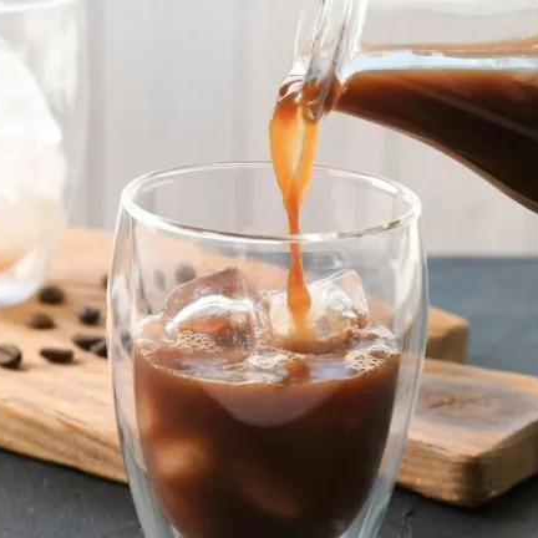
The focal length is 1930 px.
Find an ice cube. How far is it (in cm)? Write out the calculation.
Pixel: (216, 315)
Edges: (157, 316), (265, 313)
Size in pixels = √((265 - 157)² + (316 - 313)²) = 108 px
Physical size ≈ 2.8 cm
Distance = focal length × physical size / size in pixels = 1930 × 2.8 / 108 = 50.0 cm
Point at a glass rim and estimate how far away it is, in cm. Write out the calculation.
Pixel: (264, 238)
Edges: (120, 203), (421, 208)
Size in pixels = √((421 - 120)² + (208 - 203)²) = 301 px
Physical size ≈ 8.0 cm
Distance = focal length × physical size / size in pixels = 1930 × 8.0 / 301 = 51.3 cm
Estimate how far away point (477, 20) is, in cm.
50.3
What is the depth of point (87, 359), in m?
0.639
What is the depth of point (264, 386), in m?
0.486
